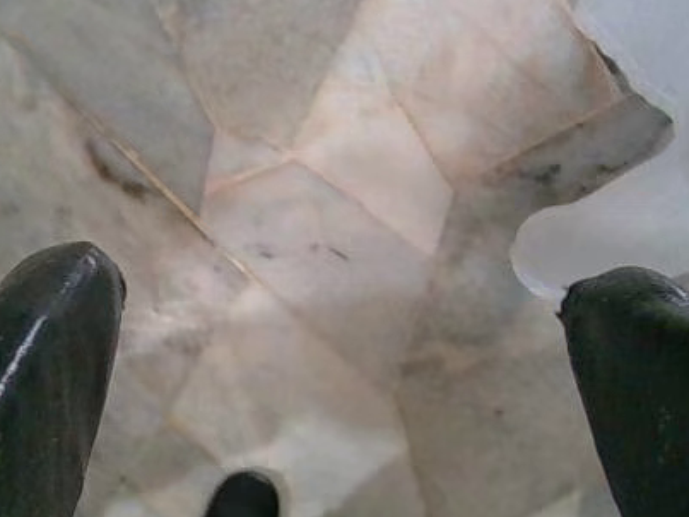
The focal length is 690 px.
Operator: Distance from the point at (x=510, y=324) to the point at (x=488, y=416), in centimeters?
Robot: approx. 9.2 centimeters
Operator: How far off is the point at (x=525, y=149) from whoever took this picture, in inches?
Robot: approx. 28.6 inches
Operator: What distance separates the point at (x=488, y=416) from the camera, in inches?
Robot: approx. 26.9 inches
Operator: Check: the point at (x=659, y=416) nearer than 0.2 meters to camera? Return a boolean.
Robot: true
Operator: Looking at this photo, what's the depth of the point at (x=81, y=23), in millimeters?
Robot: approx. 691 millimeters
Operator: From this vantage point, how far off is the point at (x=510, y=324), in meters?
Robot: approx. 0.699 meters
